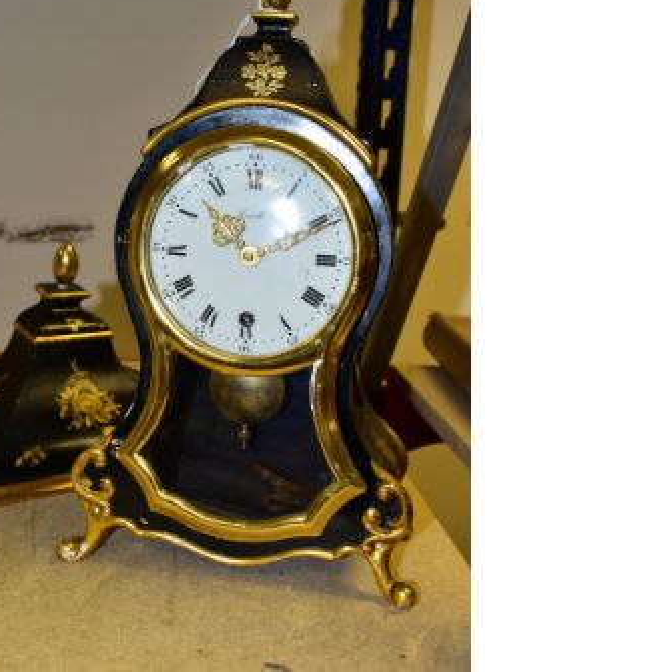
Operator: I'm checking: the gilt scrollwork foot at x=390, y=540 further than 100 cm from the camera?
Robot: No
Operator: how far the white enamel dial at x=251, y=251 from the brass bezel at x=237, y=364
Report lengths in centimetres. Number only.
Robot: 5.8
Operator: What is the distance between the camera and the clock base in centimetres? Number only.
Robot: 71.1
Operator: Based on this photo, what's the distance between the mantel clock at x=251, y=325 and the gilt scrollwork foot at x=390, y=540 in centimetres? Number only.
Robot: 12.8
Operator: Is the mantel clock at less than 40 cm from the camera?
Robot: No
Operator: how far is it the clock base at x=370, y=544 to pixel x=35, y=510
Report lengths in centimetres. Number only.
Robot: 19.7
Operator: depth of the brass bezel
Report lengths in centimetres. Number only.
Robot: 70.9
